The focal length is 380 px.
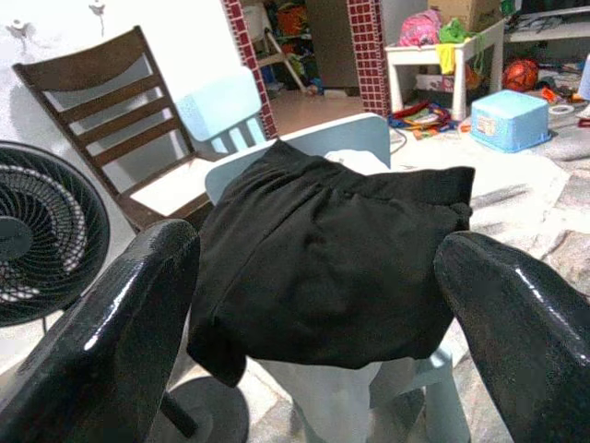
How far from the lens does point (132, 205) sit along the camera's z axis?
3.663ft

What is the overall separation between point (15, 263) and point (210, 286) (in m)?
0.316

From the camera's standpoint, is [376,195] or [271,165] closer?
[376,195]

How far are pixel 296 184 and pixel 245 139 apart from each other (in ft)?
3.527

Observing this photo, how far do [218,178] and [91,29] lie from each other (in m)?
0.831

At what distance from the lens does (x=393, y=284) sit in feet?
1.233

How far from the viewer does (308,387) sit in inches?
18.32

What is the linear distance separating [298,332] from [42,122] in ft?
3.705

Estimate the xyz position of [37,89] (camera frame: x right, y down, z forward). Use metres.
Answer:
(-0.728, -0.365, 1.046)

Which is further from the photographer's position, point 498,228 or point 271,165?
point 498,228

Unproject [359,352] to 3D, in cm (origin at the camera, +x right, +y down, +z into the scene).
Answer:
(6.1, 13.2, 37.9)

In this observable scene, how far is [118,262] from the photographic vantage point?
2.85 inches

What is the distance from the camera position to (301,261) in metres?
0.404

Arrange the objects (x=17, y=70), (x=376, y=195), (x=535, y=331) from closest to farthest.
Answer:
(x=535, y=331), (x=376, y=195), (x=17, y=70)

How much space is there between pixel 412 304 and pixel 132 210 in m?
0.935

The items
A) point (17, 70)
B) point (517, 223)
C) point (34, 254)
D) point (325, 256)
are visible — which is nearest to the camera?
point (325, 256)

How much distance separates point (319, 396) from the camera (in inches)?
18.31

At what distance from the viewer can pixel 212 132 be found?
142.3 centimetres

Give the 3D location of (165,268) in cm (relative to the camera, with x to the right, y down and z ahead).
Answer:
(-2.7, 0.9, 7.5)

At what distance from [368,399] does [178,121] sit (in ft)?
3.710

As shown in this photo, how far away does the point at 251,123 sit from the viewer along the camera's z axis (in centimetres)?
152.3

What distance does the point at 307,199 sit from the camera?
0.488m

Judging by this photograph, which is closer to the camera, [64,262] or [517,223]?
[64,262]
